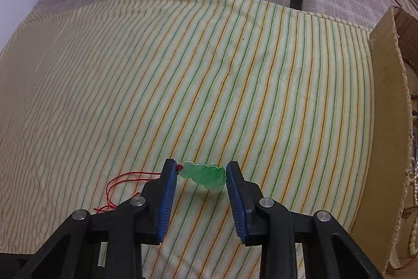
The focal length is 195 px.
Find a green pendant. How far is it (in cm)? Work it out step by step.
Pixel: (203, 173)
Opposite edges: (199, 185), (203, 163)
Size in pixels = sqrt((203 - 199)^2 + (185 - 163)^2) = 22 px
Physical size ≈ 1.6 cm
Depth = focal length * physical size / size in pixels = 195 * 1.6 / 22 = 14.2 cm
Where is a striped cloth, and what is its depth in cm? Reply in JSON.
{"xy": [165, 84], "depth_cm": 17.3}
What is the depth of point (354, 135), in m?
0.130
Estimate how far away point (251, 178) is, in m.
0.135
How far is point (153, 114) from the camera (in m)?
0.164
